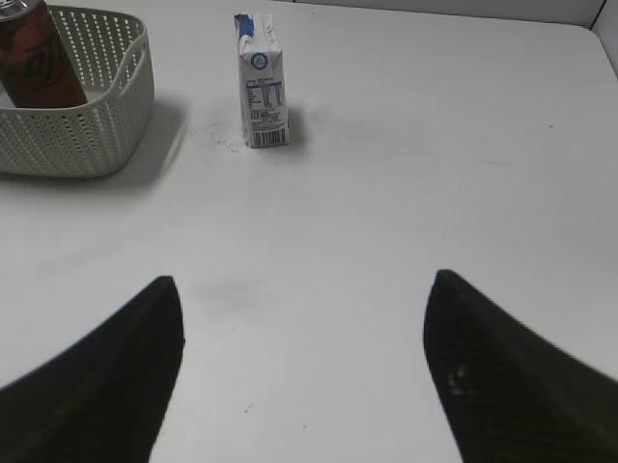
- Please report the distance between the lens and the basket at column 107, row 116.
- roughly 15.9 in
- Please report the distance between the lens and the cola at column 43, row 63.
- roughly 15.8 in
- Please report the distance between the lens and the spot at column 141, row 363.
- roughly 3.6 in
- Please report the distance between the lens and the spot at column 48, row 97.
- roughly 16.4 in
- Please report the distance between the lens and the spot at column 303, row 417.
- roughly 12.3 in
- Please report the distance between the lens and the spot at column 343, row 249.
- roughly 15.9 in
